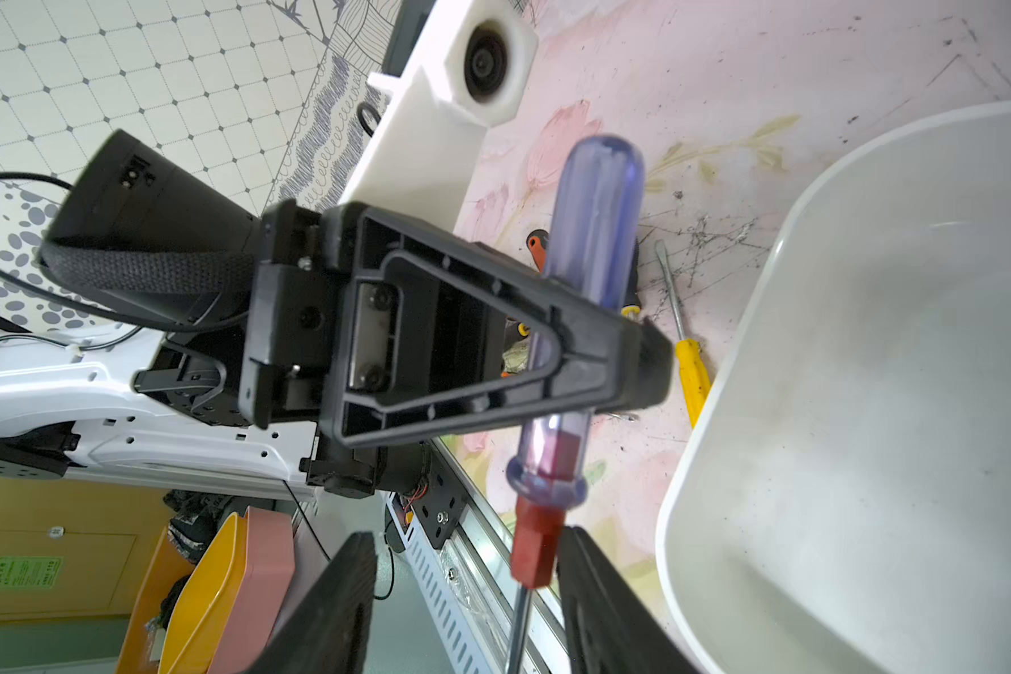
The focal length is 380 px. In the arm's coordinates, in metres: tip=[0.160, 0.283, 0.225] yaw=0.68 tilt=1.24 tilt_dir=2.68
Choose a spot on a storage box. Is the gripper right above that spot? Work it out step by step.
Storage box: at (865, 383)
Going straight down, the gripper lands at: (762, 578)
Error right in the picture ≈ 0.078 m
Error up in the picture ≈ 0.081 m
Picture right, in the arm's axes = (cos(yaw), sin(yaw)) = (cos(0.68), sin(0.68)) = (0.778, 0.629)
Picture up, in the arm's axes = (-sin(yaw), cos(yaw)) = (-0.629, 0.778)
Move = error right * picture right + error up * picture up = 0.078 * (0.778, 0.629) + 0.081 * (-0.629, 0.778) = (0.010, 0.112) m
Goal = tip + move = (0.160, 0.283) + (0.010, 0.112) = (0.170, 0.395) m
Length of the move = sqrt(0.010^2 + 0.112^2) = 0.112 m
Lined up (within 0.02 m)? 0.112 >= 0.02, so no
